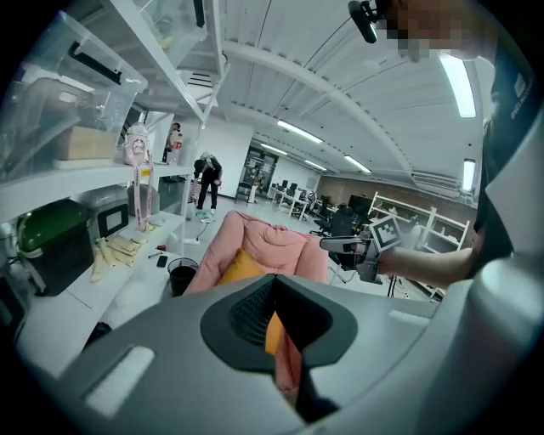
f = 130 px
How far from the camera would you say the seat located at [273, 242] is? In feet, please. around 2.4 feet
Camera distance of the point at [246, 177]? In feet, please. around 16.5 feet
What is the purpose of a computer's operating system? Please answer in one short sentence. An operating system manages a computer's hardware and allows other programs to run.
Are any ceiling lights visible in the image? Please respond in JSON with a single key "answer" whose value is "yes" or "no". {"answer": "yes"}
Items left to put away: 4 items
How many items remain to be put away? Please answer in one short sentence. There are 4 items left to put away.
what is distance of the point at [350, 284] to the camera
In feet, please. around 5.9 feet
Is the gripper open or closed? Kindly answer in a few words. The gripper is open.
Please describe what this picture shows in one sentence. A wide-angle view from a gripper shows a bright indoor workspace with a pink padded chair, white shelves holding containers on the left, and people and desks in the surrounding area.
